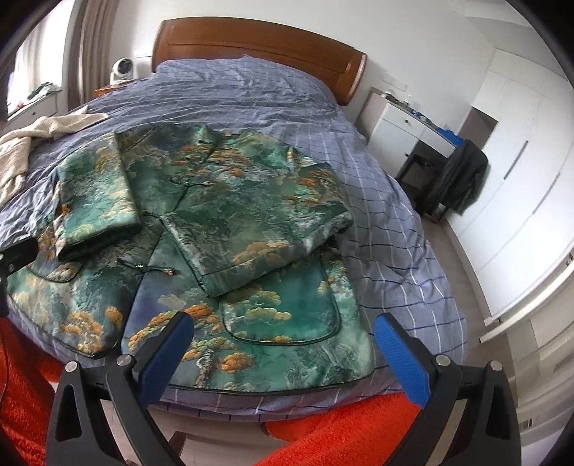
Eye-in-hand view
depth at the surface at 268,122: 0.750 m
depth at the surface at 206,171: 0.418 m
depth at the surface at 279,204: 0.377 m
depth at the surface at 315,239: 0.334 m
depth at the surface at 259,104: 0.913 m
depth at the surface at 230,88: 1.065 m
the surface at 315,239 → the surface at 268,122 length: 0.631 m
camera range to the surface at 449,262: 1.471 m
